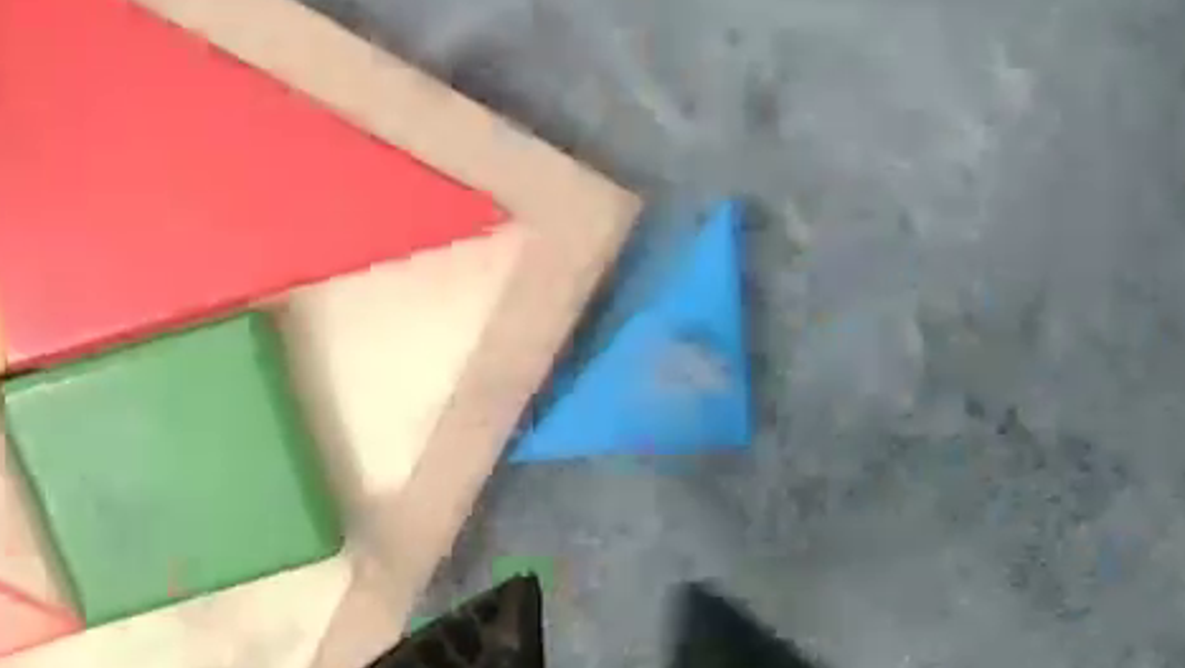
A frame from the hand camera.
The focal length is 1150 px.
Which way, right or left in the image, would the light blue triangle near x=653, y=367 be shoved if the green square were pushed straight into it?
right

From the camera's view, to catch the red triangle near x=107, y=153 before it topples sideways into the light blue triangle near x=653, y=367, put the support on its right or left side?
right

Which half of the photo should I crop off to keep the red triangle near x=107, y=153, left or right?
right

